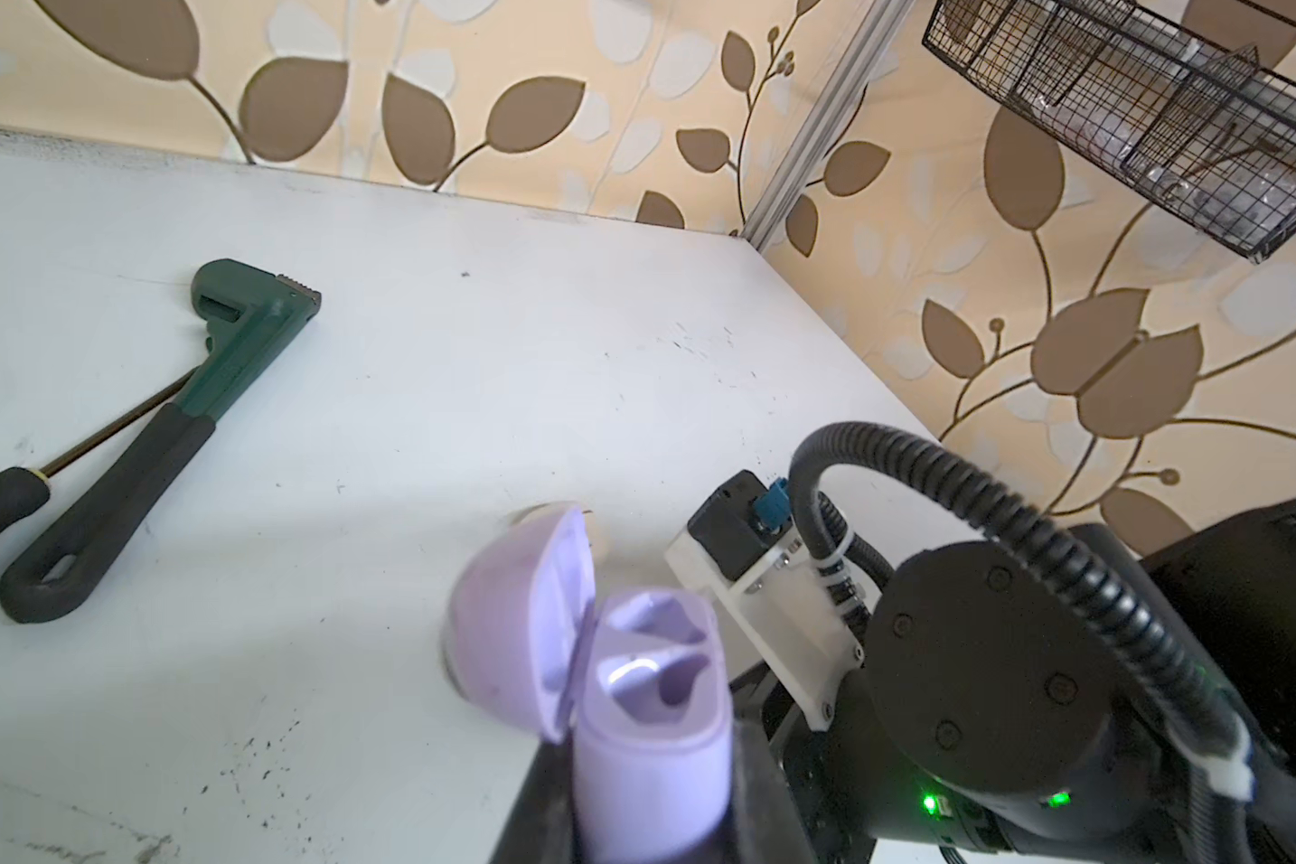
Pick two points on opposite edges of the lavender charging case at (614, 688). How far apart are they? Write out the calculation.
Physical size ≈ 4.6 cm
Edges: (505, 533), (714, 831)
Size in pixels = √((714 − 505)² + (831 − 533)²) = 364 px
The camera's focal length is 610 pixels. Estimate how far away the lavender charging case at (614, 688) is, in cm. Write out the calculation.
Distance = focal length × physical size / size in pixels = 610 × 4.6 / 364 = 7.7 cm
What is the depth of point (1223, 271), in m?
0.598
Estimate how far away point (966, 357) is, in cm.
77.6
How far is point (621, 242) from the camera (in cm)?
70.7
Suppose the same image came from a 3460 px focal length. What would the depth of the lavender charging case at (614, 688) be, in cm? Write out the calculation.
Distance = focal length × physical size / size in pixels = 3460 × 4.6 / 364 = 43.7 cm
